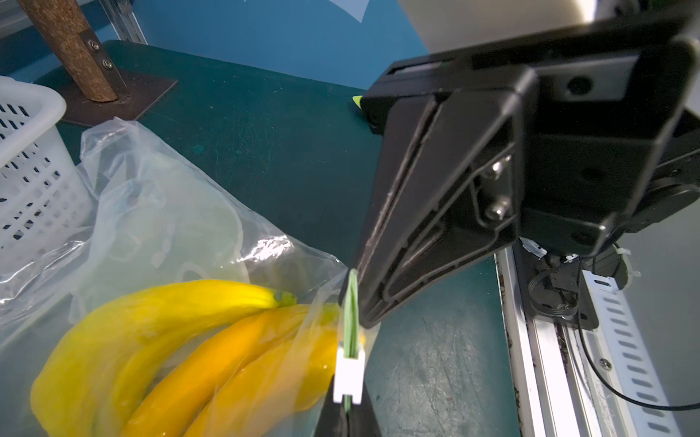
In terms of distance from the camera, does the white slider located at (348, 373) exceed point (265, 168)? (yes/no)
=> no
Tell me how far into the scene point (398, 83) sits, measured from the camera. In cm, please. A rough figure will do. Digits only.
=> 10
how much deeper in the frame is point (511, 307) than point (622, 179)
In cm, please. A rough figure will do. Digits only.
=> 18
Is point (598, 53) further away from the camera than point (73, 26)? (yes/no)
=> no
